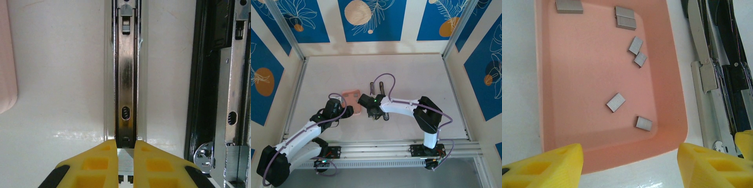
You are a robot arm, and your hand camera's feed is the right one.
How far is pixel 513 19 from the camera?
14.7 centimetres

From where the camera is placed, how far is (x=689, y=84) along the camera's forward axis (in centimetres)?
22.2

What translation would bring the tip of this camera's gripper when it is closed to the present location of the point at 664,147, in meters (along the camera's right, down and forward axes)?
(0.034, 0.017, 0.054)

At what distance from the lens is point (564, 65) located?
156mm

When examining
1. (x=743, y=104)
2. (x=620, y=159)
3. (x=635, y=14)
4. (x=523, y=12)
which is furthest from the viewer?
(x=743, y=104)

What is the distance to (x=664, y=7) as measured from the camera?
173mm

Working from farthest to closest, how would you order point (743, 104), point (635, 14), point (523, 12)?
1. point (743, 104)
2. point (635, 14)
3. point (523, 12)

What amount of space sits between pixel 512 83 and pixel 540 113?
0.194ft

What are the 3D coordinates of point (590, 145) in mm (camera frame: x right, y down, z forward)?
(-37, 52, 153)

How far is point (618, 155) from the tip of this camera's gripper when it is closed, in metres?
0.049

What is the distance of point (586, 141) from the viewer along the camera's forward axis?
0.499 ft

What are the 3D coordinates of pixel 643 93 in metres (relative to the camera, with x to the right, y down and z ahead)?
(0.020, -0.001, 0.188)

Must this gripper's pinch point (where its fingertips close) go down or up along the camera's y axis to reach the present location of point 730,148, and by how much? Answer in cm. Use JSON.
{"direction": "down", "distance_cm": 3.1}

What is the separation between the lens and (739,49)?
24.4 cm

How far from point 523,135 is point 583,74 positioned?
0.258 feet

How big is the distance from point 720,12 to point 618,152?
0.281 metres

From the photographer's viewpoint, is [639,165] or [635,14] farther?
[635,14]

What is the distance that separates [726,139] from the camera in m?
0.186

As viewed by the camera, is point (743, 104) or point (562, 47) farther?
point (743, 104)

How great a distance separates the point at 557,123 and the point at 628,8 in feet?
0.529

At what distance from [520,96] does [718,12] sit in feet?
1.039

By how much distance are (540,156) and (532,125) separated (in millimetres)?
77

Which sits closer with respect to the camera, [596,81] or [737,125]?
[596,81]

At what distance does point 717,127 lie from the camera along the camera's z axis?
21.1cm

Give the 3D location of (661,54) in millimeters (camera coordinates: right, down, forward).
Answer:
(40, -46, 180)

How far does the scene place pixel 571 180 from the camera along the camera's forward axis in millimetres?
77

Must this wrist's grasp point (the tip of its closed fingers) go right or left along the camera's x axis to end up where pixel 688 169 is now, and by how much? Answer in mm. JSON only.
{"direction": "right", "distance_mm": 30}
